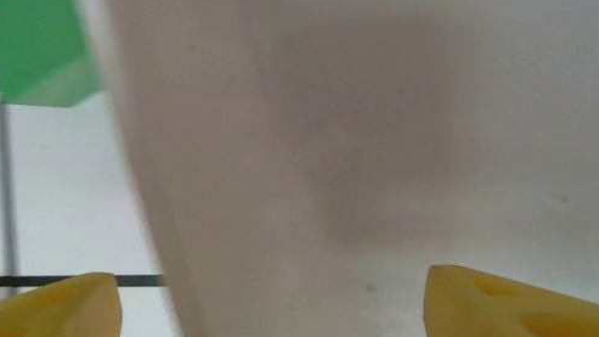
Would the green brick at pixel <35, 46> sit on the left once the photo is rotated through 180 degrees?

no

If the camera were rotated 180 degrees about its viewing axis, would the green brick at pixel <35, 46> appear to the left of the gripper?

no

